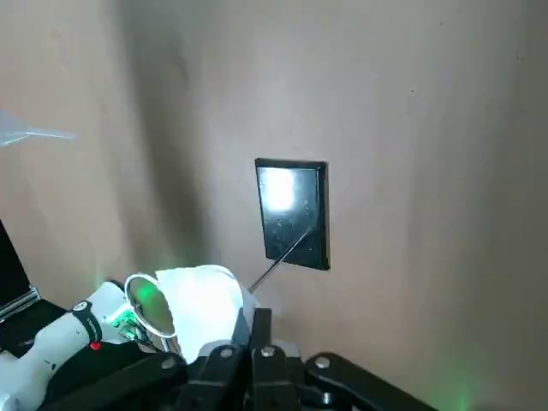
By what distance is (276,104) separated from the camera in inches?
21.43

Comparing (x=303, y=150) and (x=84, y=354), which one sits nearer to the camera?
(x=303, y=150)

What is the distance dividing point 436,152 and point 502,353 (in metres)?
0.346

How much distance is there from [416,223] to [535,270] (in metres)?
0.164

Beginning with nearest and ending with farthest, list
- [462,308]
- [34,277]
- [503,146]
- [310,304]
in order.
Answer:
[503,146] → [462,308] → [310,304] → [34,277]

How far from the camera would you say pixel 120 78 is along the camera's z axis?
2.261 ft

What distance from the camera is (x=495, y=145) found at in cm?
42.0

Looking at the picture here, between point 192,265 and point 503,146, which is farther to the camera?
point 192,265

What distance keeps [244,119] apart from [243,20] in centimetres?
15.5

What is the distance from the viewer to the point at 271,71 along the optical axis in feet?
1.724

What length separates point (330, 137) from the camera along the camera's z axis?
0.522 m

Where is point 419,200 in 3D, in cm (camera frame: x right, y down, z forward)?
(21.6, -0.9, 49.4)

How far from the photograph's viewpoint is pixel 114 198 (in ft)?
2.860

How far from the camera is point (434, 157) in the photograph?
0.461m

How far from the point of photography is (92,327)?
0.950 metres

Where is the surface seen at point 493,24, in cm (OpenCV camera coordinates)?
(25.0, -20.9, 37.6)

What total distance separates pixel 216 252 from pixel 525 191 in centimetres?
58.0
